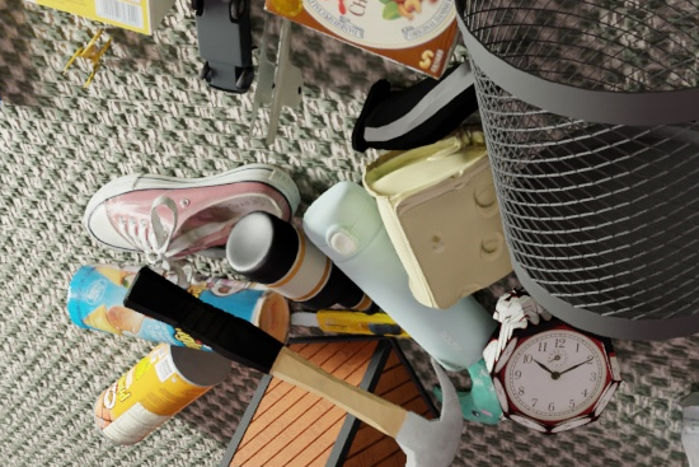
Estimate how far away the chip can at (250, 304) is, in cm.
119.5
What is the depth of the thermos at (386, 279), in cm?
103.6
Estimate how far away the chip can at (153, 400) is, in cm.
132.4
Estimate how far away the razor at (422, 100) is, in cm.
89.1
